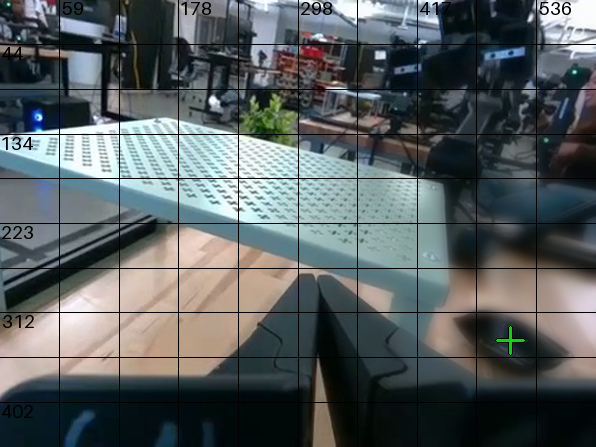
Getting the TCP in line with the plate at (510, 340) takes twenty-two centimetres right and nineteen centimetres down.
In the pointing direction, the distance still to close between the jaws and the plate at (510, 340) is twenty-five centimetres.
